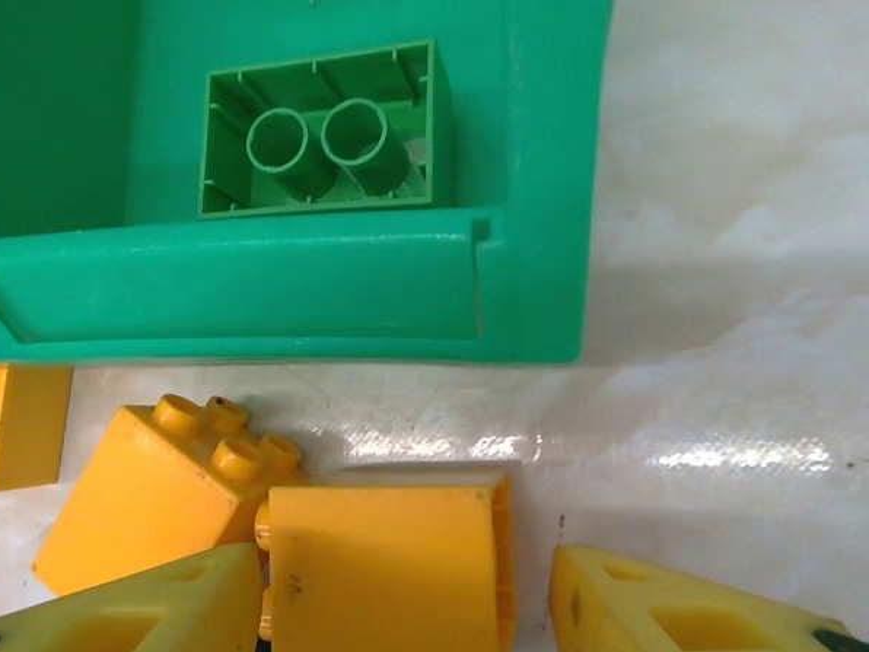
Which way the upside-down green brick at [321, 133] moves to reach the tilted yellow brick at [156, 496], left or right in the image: left.
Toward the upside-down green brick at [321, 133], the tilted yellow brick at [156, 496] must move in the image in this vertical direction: up.
